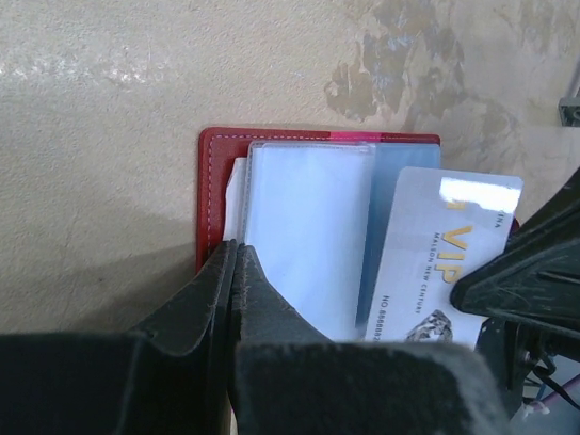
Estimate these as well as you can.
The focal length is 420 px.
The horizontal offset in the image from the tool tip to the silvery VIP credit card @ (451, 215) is 8.9 cm right.
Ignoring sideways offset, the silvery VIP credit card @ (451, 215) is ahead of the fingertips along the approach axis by 2.4 cm.
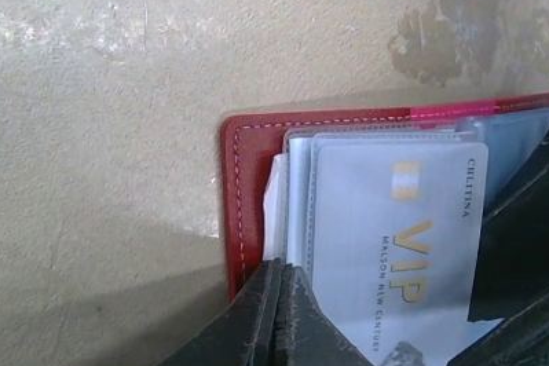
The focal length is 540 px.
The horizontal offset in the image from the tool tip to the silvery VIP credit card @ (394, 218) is 3.2 cm right.
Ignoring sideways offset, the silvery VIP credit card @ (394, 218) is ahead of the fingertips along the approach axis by 1.6 cm.
